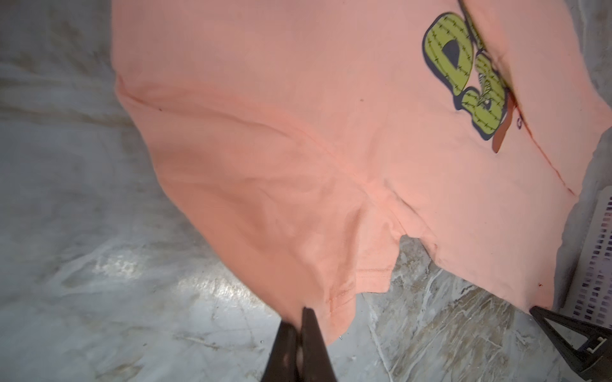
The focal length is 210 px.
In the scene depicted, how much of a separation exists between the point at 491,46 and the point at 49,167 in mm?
390

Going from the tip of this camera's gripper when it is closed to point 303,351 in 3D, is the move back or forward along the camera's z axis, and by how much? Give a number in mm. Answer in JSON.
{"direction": "back", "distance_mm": 26}

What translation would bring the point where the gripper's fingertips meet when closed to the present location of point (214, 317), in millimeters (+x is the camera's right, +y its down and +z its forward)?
(-62, 28, 60)

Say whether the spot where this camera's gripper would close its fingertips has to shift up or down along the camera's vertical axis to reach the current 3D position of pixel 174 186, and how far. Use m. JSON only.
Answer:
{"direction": "up", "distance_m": 0.059}

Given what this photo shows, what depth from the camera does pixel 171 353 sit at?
0.478ft

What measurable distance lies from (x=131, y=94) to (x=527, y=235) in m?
0.508

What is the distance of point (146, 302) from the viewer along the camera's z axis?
0.445 ft

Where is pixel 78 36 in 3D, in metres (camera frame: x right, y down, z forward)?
(-0.113, -0.078, 0.109)

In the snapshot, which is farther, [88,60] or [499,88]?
[499,88]

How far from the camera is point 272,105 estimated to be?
0.150 m

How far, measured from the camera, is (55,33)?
10.6cm

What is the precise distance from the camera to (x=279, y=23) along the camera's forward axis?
147mm

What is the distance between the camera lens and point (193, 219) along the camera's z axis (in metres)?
0.137

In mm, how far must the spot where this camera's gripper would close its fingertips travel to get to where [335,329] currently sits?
122

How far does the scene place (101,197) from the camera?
120 millimetres

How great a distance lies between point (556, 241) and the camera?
38.6cm

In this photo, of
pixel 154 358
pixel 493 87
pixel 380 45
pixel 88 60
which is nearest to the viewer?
pixel 88 60

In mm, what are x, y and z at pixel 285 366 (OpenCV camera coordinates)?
(-5, 46, 63)

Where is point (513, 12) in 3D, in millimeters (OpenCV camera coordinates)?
(245, -204, 250)

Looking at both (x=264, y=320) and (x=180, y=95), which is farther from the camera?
(x=264, y=320)

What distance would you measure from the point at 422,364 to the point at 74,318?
1.096 feet

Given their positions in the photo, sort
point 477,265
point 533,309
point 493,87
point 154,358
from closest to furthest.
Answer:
point 154,358 → point 493,87 → point 477,265 → point 533,309

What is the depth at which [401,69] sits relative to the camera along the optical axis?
0.195 meters

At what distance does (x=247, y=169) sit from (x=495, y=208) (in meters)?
0.330

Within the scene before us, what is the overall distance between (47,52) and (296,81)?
0.131 metres

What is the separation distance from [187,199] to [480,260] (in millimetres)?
354

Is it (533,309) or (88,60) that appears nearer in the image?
(88,60)
